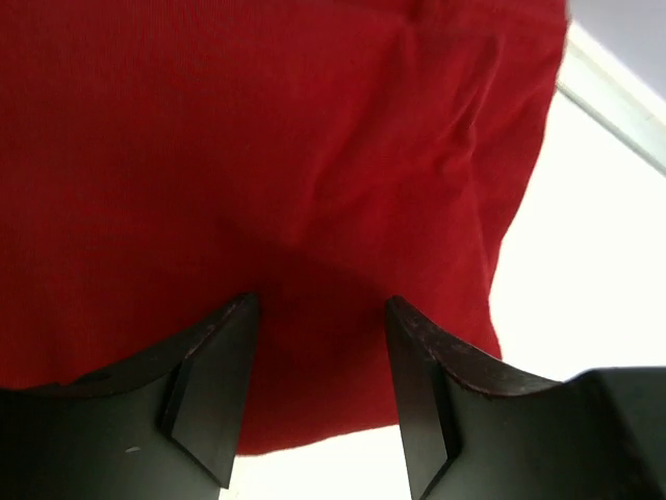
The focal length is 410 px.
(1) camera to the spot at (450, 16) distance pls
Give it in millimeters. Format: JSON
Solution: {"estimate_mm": 161}
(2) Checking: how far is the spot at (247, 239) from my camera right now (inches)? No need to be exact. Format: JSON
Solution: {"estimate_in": 6}
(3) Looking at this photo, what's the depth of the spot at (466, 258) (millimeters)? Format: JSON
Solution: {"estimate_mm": 175}
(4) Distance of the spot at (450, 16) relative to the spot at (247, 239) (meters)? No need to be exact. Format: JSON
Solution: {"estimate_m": 0.12}
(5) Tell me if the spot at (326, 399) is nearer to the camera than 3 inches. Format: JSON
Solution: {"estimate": false}
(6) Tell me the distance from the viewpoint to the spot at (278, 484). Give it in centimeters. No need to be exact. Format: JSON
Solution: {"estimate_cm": 20}
